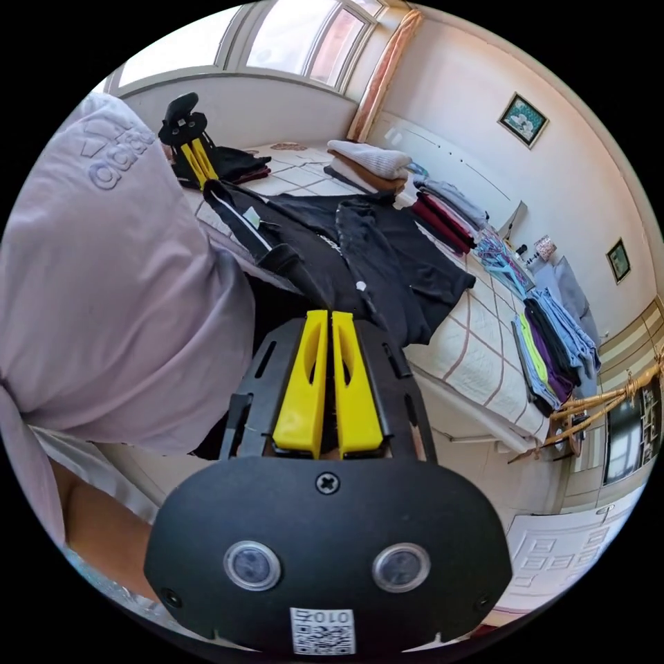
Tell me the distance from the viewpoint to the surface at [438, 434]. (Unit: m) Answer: 1.000 metres
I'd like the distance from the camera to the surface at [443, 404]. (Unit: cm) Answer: 60.3 centimetres
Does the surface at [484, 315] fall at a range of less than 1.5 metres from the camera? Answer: yes
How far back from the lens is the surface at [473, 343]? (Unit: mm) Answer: 516 millimetres
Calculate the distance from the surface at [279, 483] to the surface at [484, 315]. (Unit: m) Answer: 0.833 metres
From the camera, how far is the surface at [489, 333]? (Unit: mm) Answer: 563 millimetres
